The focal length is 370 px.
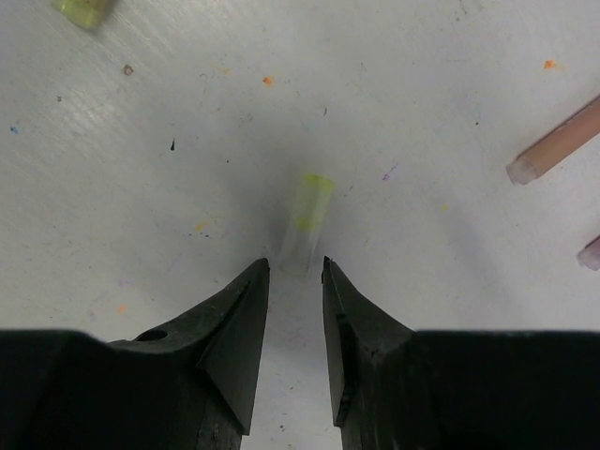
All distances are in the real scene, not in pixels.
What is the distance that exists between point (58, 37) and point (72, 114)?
0.073 feet

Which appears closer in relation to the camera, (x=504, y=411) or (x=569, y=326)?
(x=504, y=411)

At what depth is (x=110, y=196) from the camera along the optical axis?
0.420 feet

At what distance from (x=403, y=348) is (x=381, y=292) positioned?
0.448ft

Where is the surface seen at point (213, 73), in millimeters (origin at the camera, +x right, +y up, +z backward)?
(-31, 48, -119)

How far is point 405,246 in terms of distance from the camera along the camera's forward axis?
16.2 centimetres

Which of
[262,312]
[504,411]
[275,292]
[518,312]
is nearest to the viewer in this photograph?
[504,411]

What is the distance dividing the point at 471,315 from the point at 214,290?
12.9 cm

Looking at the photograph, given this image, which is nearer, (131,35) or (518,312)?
(131,35)

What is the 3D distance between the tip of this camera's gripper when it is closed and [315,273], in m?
0.013

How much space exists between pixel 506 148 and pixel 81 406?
165 mm

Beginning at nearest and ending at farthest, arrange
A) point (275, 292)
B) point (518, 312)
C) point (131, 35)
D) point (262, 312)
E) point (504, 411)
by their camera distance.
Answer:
1. point (504, 411)
2. point (131, 35)
3. point (262, 312)
4. point (275, 292)
5. point (518, 312)

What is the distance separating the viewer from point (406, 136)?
14.1 cm

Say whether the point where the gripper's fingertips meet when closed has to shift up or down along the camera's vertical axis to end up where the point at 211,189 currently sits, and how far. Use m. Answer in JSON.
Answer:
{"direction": "up", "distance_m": 0.031}

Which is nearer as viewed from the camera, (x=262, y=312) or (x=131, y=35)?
(x=131, y=35)

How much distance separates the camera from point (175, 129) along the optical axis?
0.124 m

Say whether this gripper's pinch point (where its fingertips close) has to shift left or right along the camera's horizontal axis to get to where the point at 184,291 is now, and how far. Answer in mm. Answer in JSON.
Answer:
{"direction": "left", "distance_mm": 45}

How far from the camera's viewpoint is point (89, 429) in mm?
36

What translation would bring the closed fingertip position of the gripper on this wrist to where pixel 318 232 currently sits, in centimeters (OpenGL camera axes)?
(1.0, 1.5, -0.1)

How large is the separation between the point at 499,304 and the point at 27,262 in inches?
8.25

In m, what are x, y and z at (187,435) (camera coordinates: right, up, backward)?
(-0.021, -0.036, -0.063)

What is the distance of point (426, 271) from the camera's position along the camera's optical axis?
0.170 metres

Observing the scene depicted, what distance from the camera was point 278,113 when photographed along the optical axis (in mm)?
128

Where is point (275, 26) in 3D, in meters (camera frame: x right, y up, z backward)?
(-0.010, 0.063, -0.117)

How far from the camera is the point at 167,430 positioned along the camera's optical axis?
5.5 cm

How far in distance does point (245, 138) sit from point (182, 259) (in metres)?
0.053

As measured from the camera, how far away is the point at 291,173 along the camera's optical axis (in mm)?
138
